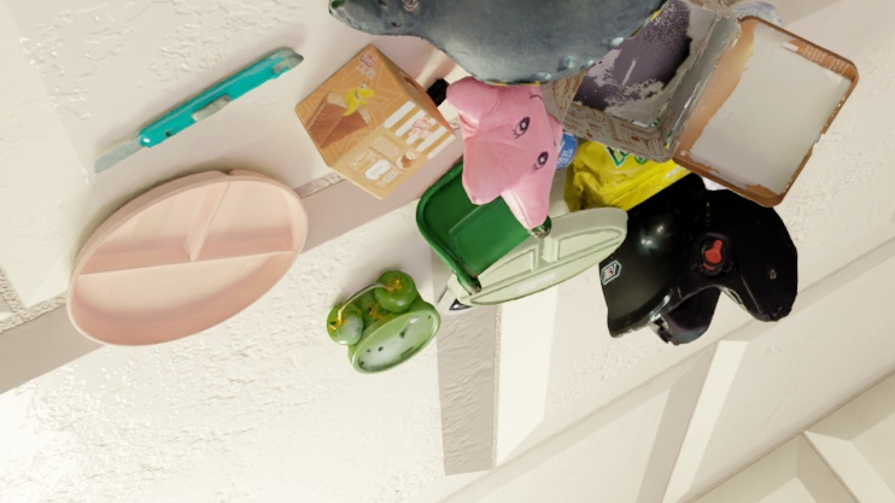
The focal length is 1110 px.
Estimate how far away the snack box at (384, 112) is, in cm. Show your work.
Edge pixels: (331, 75), (415, 173)
Physical span parallel to the image plane ≈ 11.7 cm
Apparent span = sqrt((415 - 331)^2 + (173 - 75)^2) = 129 px
Distance = focal length * physical span / apparent span = 1110 * 11.7 / 129 = 100.7 cm
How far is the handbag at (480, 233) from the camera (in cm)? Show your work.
Edge pixels: (428, 188), (499, 259)
Physical span parallel to the image plane ≈ 10.8 cm
Apparent span = sqrt((499 - 428)^2 + (259 - 188)^2) = 100 px
Distance = focal length * physical span / apparent span = 1110 * 10.8 / 100 = 119.9 cm
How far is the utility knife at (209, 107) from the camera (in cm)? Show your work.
Edge pixels: (93, 168), (297, 52)
Physical span parallel to the image plane ≈ 19.3 cm
Apparent span = sqrt((297 - 93)^2 + (168 - 52)^2) = 235 px
Distance = focal length * physical span / apparent span = 1110 * 19.3 / 235 = 91.2 cm
